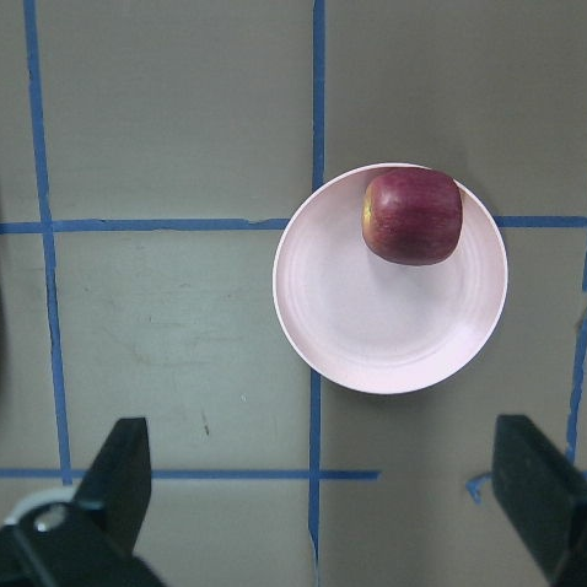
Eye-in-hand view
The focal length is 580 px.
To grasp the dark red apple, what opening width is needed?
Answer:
7.4cm.
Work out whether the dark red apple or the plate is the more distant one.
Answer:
The plate.
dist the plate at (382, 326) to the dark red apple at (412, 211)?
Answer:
13.0cm.
